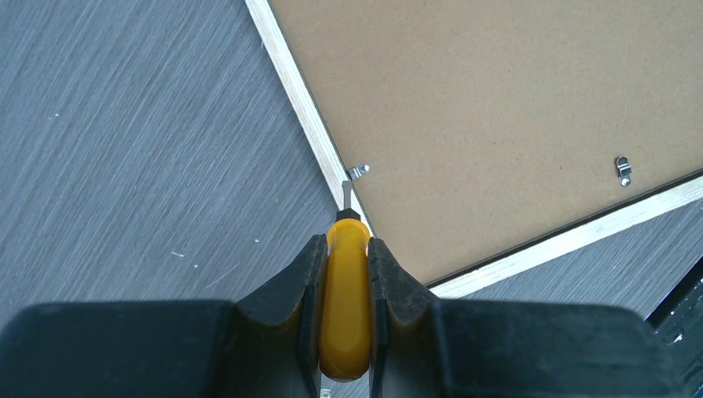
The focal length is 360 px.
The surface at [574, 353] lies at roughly 3.1 centimetres from the camera.
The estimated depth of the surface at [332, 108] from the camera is 26.2 centimetres.
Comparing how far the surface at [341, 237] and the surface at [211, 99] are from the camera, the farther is the surface at [211, 99].
